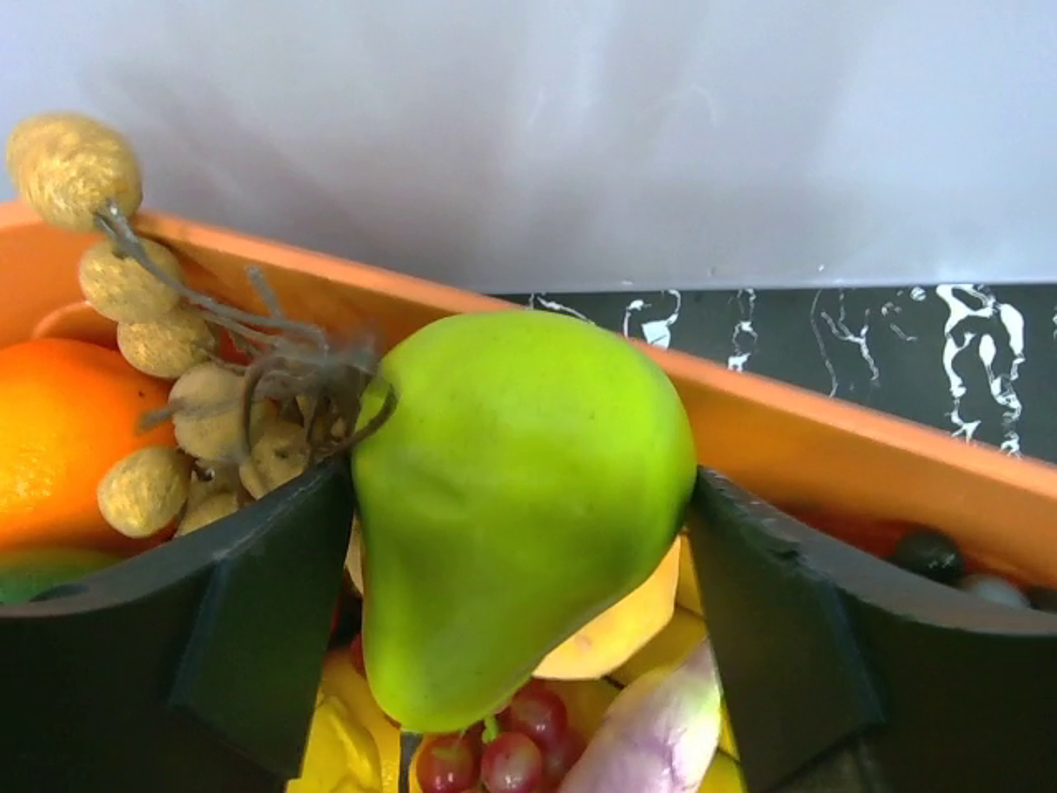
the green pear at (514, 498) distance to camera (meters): 0.11
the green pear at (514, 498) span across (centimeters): 6
